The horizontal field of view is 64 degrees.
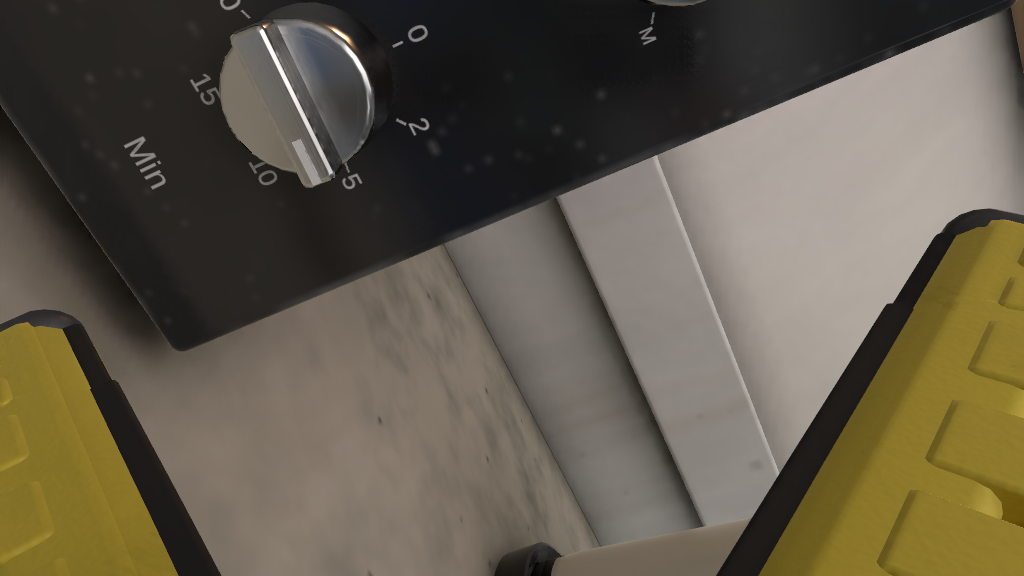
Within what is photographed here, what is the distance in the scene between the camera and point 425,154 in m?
0.223

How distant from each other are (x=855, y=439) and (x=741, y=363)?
674mm

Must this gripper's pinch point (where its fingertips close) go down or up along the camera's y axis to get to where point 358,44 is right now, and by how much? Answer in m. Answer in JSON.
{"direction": "up", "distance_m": 0.067}

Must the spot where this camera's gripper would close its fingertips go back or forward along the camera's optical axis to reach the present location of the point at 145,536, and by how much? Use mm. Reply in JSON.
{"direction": "back", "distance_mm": 41}

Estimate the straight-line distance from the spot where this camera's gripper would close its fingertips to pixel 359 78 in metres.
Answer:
0.101

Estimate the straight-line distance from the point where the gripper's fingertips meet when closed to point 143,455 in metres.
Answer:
0.050

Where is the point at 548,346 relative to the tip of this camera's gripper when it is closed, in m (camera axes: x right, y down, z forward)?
(0.032, 0.040, 0.573)

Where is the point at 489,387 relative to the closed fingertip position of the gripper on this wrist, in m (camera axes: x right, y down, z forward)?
(-0.016, 0.067, 0.510)

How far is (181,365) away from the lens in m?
0.278

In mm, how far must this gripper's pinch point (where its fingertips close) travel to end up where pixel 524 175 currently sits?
114

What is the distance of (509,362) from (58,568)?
628 millimetres

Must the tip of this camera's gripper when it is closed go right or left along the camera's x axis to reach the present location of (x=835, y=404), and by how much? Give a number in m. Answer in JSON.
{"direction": "right", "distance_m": 0.033}

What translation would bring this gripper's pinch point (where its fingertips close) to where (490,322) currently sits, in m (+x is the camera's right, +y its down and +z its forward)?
(-0.017, 0.020, 0.565)

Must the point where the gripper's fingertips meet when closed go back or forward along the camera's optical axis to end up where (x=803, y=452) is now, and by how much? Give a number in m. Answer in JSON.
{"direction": "back", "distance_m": 0.042}

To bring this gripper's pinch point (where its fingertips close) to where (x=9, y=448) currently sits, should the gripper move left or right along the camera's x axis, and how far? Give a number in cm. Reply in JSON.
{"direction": "left", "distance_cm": 5.2}

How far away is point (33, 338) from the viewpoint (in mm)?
106

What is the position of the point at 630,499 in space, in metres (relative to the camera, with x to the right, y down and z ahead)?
(0.109, 0.195, 0.757)

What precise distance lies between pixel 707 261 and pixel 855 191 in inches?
5.01

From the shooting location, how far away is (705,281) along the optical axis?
0.691 metres

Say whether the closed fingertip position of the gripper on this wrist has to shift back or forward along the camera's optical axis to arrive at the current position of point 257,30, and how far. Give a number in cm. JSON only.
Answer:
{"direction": "forward", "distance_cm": 6.0}
